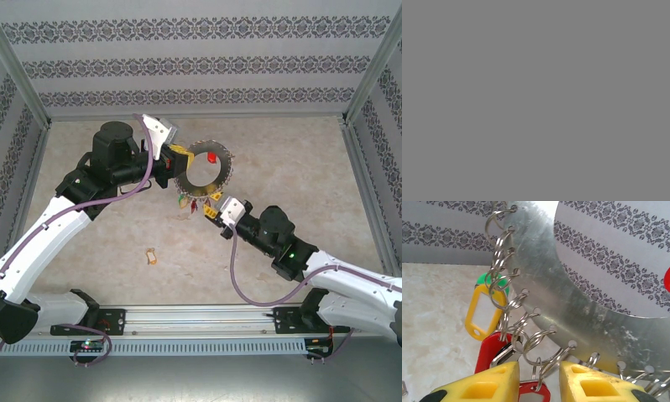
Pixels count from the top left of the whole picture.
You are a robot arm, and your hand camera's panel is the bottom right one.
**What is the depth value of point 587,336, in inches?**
4.1 inches

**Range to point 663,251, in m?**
0.512 meters

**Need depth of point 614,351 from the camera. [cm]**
10.2 centimeters

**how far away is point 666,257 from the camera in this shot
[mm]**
508 millimeters

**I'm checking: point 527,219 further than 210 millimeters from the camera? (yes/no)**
no

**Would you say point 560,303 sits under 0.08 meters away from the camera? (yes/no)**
no

